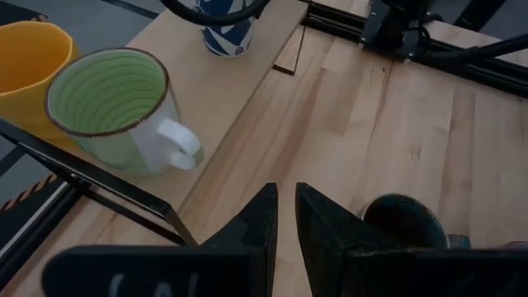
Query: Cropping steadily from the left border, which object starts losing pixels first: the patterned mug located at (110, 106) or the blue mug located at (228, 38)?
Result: the patterned mug
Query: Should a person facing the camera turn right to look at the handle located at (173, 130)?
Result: yes
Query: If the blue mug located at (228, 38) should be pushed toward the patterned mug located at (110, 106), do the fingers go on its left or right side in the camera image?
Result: right
